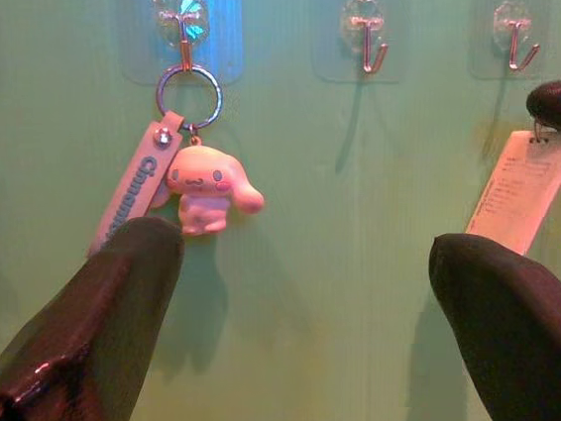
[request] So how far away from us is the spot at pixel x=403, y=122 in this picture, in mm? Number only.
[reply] 209
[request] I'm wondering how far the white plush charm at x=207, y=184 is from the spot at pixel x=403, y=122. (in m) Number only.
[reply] 0.110
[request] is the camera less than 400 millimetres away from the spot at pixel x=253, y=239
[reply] yes
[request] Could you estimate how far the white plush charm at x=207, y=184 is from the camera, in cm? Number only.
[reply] 16.6
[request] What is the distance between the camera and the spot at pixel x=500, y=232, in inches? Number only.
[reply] 8.5
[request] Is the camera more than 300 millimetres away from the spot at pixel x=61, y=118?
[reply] no
